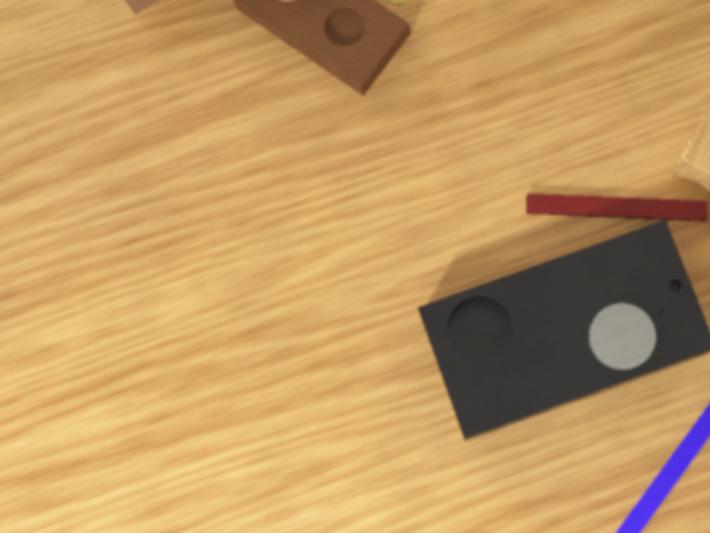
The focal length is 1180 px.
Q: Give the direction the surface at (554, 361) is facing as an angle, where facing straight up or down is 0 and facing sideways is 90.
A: Approx. 0°
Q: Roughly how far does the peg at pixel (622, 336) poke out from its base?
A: Approx. 0.7 cm
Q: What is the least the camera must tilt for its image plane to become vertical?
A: Approx. 77°
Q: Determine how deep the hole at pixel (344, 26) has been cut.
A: Approx. 0.8 cm
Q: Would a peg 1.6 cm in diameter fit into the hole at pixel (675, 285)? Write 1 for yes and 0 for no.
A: 0
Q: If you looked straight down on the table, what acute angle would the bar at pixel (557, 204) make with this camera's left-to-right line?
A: Approx. 4°
